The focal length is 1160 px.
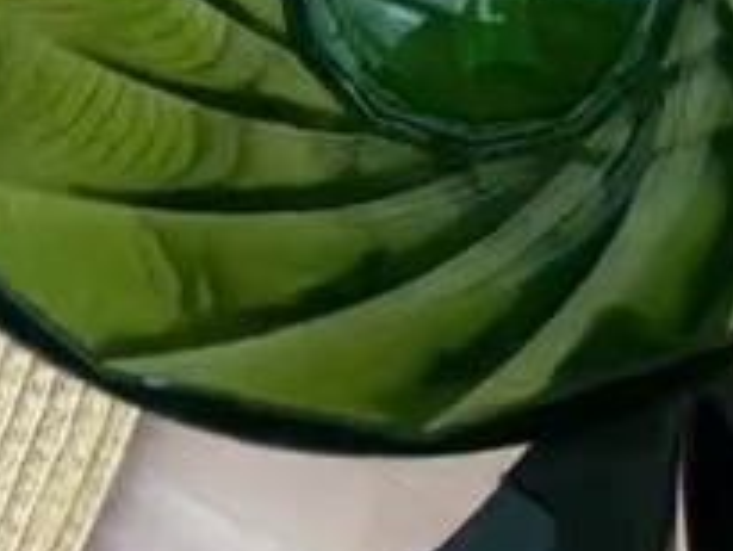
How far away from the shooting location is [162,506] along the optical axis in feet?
0.652

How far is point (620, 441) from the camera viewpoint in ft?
0.255

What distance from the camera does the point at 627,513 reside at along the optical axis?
0.068 m

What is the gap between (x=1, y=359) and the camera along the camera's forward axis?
199mm
